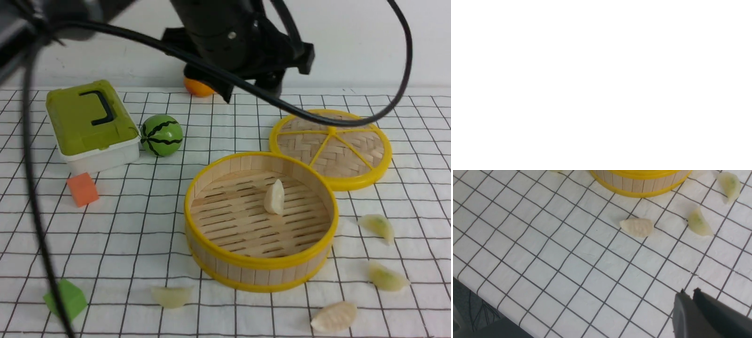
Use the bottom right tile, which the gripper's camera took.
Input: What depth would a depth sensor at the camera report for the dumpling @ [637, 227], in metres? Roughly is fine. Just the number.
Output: 0.36
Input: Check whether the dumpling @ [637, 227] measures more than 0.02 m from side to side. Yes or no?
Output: Yes
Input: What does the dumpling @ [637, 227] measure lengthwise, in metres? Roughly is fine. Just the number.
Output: 0.06
